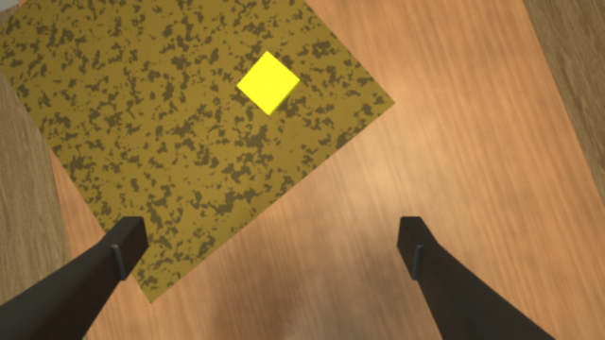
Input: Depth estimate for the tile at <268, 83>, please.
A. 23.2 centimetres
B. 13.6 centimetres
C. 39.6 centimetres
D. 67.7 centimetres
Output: C.
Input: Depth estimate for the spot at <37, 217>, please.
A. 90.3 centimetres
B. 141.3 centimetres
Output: B.
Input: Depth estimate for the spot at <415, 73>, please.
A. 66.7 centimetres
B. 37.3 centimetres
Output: B.
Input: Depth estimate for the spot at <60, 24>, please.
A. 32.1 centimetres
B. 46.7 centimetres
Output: B.
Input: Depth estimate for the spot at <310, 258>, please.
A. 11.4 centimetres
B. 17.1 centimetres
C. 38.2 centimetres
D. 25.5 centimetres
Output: C.
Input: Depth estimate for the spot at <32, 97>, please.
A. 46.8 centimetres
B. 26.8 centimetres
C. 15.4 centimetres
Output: A.
